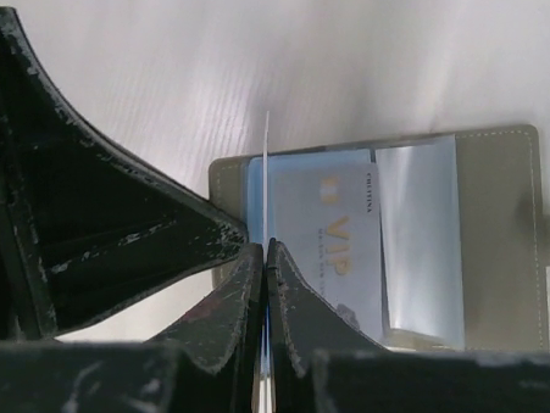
The card holder at 493,245 is how far from the camera? Give it in centimeters. Tell me briefly.
Its depth is about 22 centimetres.
Estimate how far from the lens point 448,238 is. Give it in centimeters. Tell me briefly.
Point 448,238 sits about 22 centimetres away.
Tell me if point 492,193 is nearer to the camera than 10 centimetres. Answer yes or no.
no
what depth is point 100,190 at
Give it in centimeters. Tell me briefly.
It's roughly 15 centimetres from the lens.
Tell me the distance from the viewpoint to point 548,51. Give it in centimeters. Tell me briefly.
Estimated at 20 centimetres.
